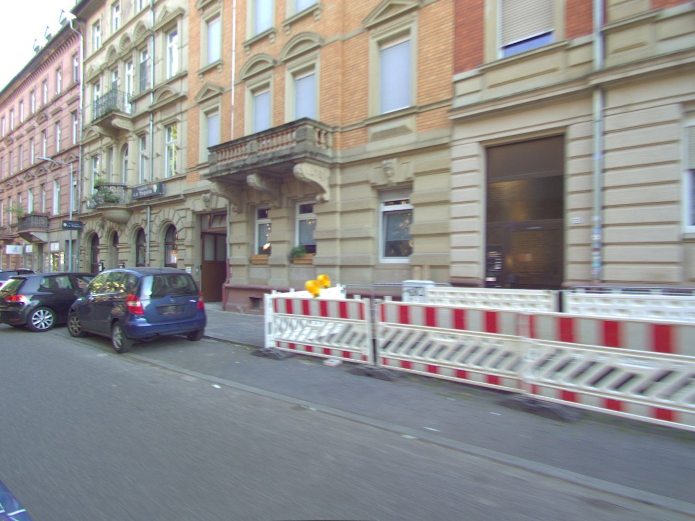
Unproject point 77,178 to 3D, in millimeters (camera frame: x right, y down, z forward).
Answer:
(-15322, -4502, 23754)

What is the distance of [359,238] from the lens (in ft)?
36.6

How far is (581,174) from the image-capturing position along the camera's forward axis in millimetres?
8091

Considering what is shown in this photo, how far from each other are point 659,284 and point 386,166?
5.78m

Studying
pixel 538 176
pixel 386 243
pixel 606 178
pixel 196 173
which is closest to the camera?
pixel 606 178

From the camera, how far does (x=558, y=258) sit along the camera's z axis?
8.51 meters

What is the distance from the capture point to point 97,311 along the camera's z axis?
846 cm

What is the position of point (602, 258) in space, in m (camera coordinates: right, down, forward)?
(4.46, -0.04, 7.83)

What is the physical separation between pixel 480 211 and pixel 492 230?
475 millimetres

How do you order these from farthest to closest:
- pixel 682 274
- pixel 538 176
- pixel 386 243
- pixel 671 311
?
pixel 386 243 > pixel 538 176 > pixel 682 274 > pixel 671 311

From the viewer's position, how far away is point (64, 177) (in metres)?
25.2

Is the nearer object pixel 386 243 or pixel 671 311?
pixel 671 311

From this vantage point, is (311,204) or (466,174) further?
(311,204)

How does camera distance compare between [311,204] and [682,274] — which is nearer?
[682,274]

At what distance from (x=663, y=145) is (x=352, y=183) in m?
6.43

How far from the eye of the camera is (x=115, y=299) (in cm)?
810

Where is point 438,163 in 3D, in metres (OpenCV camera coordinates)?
(2.01, -2.10, 9.77)

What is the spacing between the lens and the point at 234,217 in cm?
1414

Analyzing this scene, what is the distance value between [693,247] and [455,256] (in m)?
3.95

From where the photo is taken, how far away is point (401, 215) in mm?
11006

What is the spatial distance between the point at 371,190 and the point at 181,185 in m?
9.32

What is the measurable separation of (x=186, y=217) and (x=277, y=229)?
5.40 metres

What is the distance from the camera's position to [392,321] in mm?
6048
